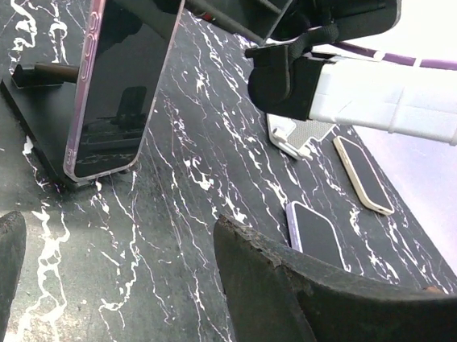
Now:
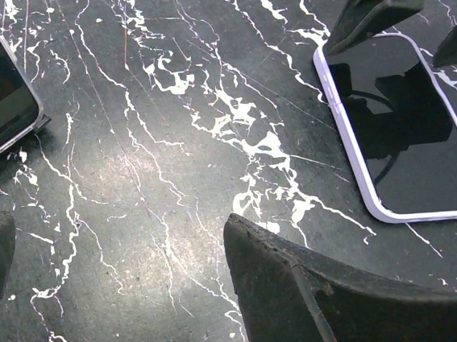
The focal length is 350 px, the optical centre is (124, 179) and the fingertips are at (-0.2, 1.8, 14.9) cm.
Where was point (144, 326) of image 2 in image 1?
out of view
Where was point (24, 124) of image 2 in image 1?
[122, 162]
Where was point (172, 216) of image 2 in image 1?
[200, 274]
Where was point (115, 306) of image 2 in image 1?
[162, 332]
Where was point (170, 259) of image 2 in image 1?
[199, 305]
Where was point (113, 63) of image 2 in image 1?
[164, 147]
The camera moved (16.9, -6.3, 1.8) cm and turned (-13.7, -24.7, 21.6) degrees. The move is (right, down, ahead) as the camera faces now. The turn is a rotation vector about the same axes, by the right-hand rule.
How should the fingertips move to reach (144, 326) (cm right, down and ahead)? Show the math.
Same point in image 1: out of view, so can't triangulate
Estimated depth: about 21.0 cm
Right of the camera = (x - centre x) * depth / focal length = (144 - 124) * 21.0 / 350 = 1.2 cm
Down from the camera = (y - centre y) * depth / focal length = (326 - 179) * 21.0 / 350 = 8.8 cm
From the fingertips = (right, down, depth) - fingertips = (1.2, 8.8, 21.0) - (-0.2, 1.8, 14.9) = (1.4, 7.0, 6.1) cm
Between the fingers? no
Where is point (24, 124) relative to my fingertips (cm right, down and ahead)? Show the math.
Same point in image 1: (122, 162)
Lens distortion: small
Corrected for the turn = (122, 162) rotated by (13.7, 24.7, -21.6) degrees = (258, 41)
Disparity in x = 258 - 24 = 234 px
Pixels from centre = 258 - 124 = 134 px
Depth = (focal length * move right - pixels from centre * move ahead) / disparity = (350 * 16.9 - 134 * 1.8) / 234 = (5915 - 241.2) / 234 = 5673.8 / 234 = 24.2 cm
Right of the camera = (x - centre x) * depth / focal length = (24 - 124) * 24.2 / 350 = -6.9 cm
Down from the camera = (y - centre y) * depth / focal length = (124 - 179) * 24.2 / 350 = -3.8 cm
From the fingertips = (right, down, depth) - fingertips = (-6.9, -3.8, 24.2) - (-0.2, 1.8, 14.9) = (-6.7, -5.6, 9.3) cm
Between the fingers? no
